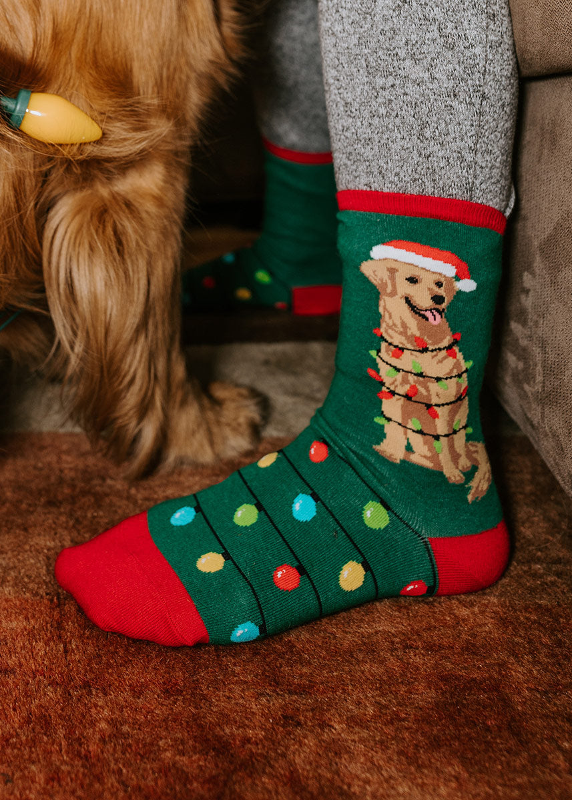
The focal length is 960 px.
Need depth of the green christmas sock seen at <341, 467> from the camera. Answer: Its depth is about 54.2cm.
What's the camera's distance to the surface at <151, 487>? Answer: Approximately 62.5cm.
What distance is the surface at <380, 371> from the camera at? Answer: Roughly 52.7cm from the viewpoint.
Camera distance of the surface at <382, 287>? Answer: Depth: 50.9cm.
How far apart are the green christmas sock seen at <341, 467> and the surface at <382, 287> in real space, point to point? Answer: ~10.5cm
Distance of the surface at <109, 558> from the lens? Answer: Looks like 51.7cm.
